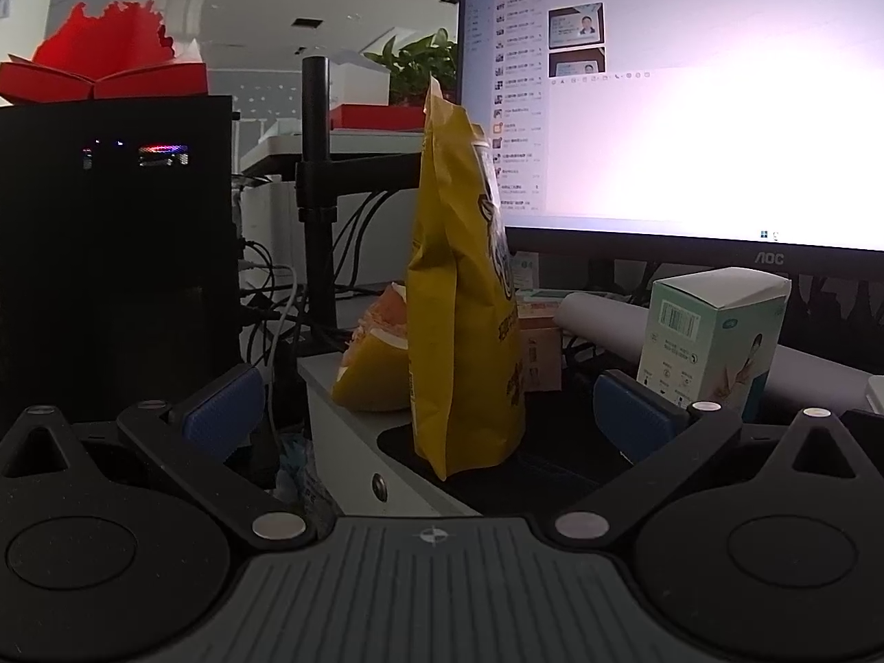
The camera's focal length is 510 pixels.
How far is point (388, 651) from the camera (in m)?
0.04
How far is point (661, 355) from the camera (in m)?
0.24
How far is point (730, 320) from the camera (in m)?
0.21
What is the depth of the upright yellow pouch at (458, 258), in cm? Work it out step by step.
Physical size ≈ 20.9 cm
Opposite edges: (449, 100), (471, 469)
Size in the image = sqrt((471 - 449)^2 + (469 - 100)^2) = 370 px
Distance = focal length * physical size / size in the image = 510 * 20.9 / 370 = 28.8 cm
